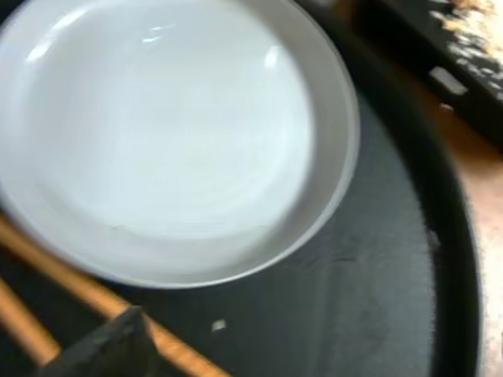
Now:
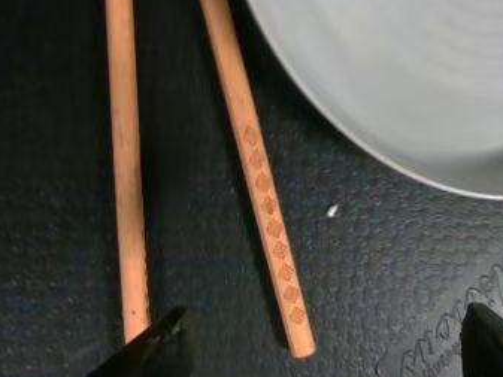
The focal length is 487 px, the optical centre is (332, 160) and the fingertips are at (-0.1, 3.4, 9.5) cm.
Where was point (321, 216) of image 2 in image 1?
[215, 332]
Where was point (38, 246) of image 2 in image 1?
out of view
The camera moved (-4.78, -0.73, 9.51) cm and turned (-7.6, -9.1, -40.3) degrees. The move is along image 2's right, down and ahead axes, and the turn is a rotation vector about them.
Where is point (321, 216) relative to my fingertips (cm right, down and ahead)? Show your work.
Same point in image 1: (215, 332)
Lens distortion: small
Corrected for the turn = (215, 332) rotated by (7.6, 9.1, 40.3) degrees = (234, 179)
Disparity in x = 234 - 321 = -87 px
Pixels from centre = 234 - 332 = -98 px
Depth = (focal length × move right - pixels from centre × move ahead) / disparity = (487 × (-4.78) - (-98) × 9.51) / (-87) = (-2327.86 - (-931.98)) / (-87) = -1395.88 / (-87) = 16.0 cm
Right of the camera = (x - centre x) × depth / focal length = (321 - 332) × 16.0 / 487 = -0.4 cm
Down from the camera = (y - centre y) × depth / focal length = (216 - 160) × 16.0 / 487 = 1.8 cm
From the fingertips = (right, down, depth) - fingertips = (-0.4, 1.8, 16.0) - (-0.1, 3.4, 9.5) = (-0.3, -1.6, 6.5) cm
Is that point where the fingertips would close? no
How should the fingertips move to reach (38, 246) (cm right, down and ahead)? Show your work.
Same point in image 1: out of view, so can't triangulate
Estimated depth ≈ 13.2 cm
Right of the camera = (x - centre x) × depth / focal length = (38 - 332) × 13.2 / 487 = -8.0 cm
Down from the camera = (y - centre y) × depth / focal length = (246 - 160) × 13.2 / 487 = 2.3 cm
From the fingertips = (right, down, depth) - fingertips = (-8.0, 2.3, 13.2) - (-0.1, 3.4, 9.5) = (-7.9, -1.1, 3.7) cm
Is that point where the fingertips would close? no
